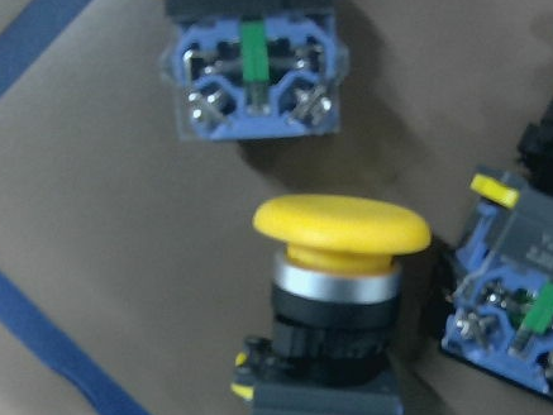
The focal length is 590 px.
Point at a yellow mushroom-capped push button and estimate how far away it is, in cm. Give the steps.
Position in the image: (333, 233)
Edge pixels: (255, 227), (428, 243)
Apparent size = √((428 − 255)² + (243 − 227)²) = 174 px
Physical size ≈ 3.6 cm
Depth = focal length × physical size / apparent size = 590 × 3.6 / 174 = 12.2 cm
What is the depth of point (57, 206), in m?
0.148
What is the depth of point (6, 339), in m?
0.153
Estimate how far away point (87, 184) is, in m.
0.147
